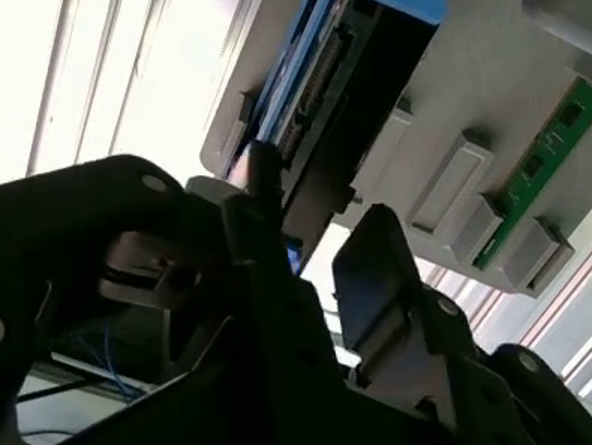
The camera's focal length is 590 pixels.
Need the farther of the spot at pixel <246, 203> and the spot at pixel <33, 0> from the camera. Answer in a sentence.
Checking the spot at pixel <246, 203> against the spot at pixel <33, 0>, the farther from the camera turns out to be the spot at pixel <33, 0>.

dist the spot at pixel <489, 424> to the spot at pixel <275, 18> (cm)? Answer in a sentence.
distance from the spot at pixel <489, 424> to the spot at pixel <275, 18> is roughly 23.5 cm

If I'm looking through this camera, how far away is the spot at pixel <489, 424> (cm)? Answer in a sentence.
Along the camera's viewing axis, the spot at pixel <489, 424> is 8.6 cm out.

